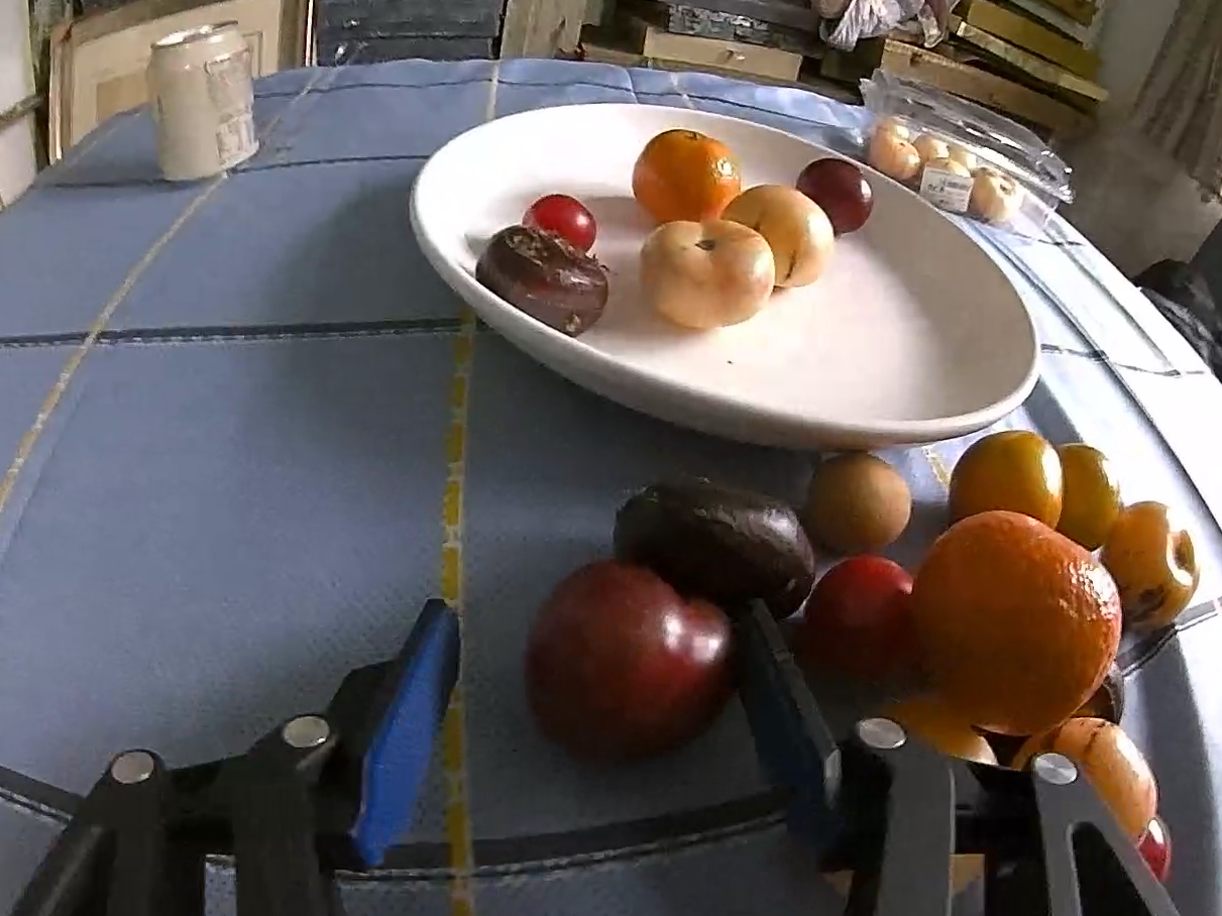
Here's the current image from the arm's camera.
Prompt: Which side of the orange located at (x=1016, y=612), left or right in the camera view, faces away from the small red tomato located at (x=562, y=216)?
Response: right

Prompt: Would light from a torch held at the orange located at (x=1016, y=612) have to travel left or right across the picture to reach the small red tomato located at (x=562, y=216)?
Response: left

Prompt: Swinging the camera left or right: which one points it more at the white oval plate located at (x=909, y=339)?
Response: right

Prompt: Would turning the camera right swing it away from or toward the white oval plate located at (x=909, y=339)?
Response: toward

